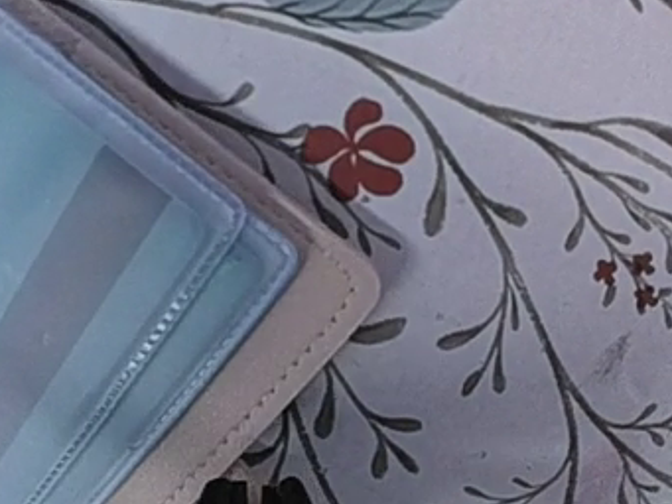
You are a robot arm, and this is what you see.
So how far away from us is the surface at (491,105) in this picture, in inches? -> 3.7
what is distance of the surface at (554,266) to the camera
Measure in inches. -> 3.9
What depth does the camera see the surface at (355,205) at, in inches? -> 3.9
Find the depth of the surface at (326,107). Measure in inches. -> 3.8
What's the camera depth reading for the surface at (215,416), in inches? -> 4.2
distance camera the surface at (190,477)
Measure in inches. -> 4.3
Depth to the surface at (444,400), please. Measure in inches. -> 4.2
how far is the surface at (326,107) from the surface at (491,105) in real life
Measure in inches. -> 1.0
